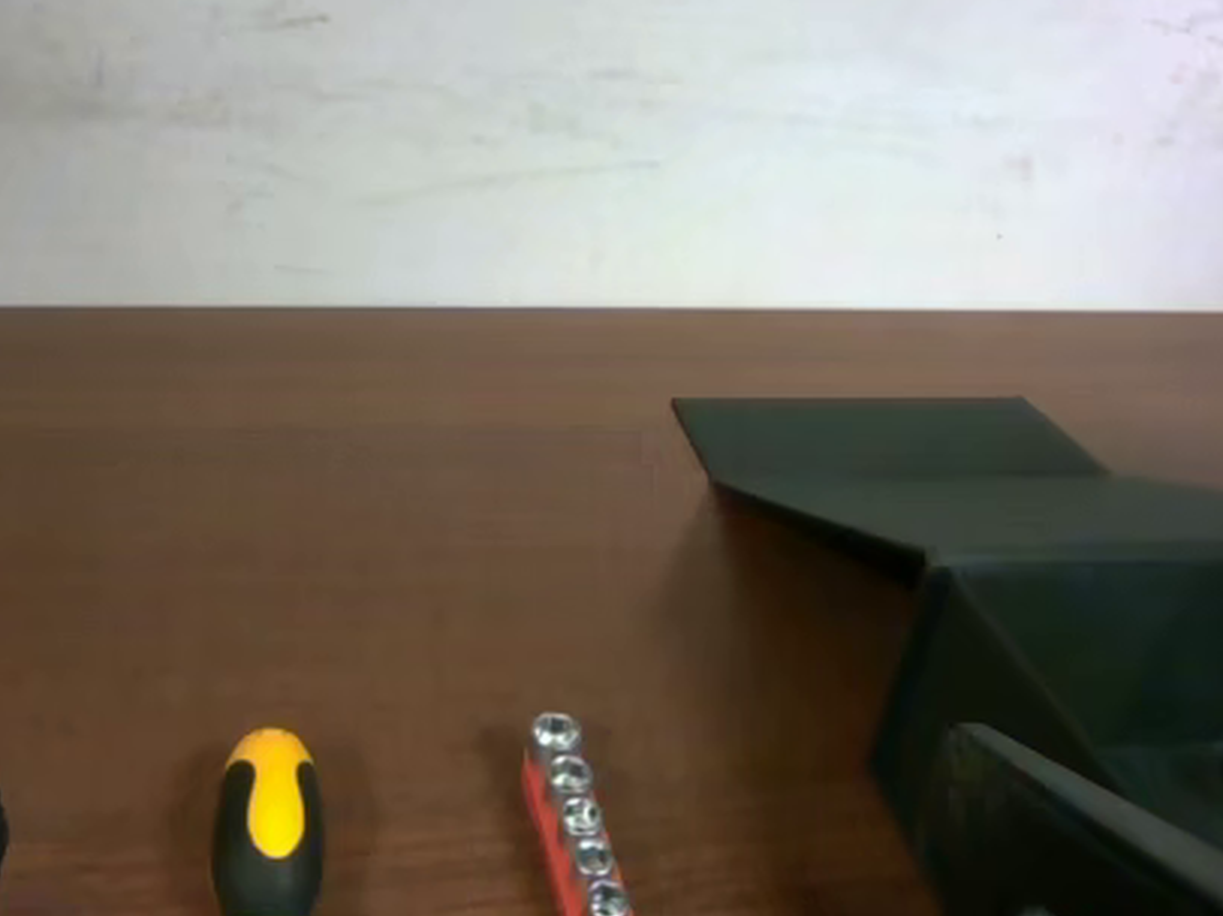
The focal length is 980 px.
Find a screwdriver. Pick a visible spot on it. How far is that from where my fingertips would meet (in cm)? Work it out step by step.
Where the fingertips would meet: at (460, 782), depth ≈ 9.5 cm
Screwdriver: at (269, 830), depth ≈ 25.1 cm
Ahead = object depth - fingertip depth = 25.1 - 9.5 = 15.6 cm
Right of the fingertips ≈ -5.1 cm
Down from the fingertips ≈ 6.8 cm
Total distance = √(ahead² + right² + down²) = √(15.6² + (-5.1)² + 6.8²) = 17.8 cm
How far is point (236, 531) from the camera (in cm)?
41.0
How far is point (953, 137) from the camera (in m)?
0.60
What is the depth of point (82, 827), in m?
0.28
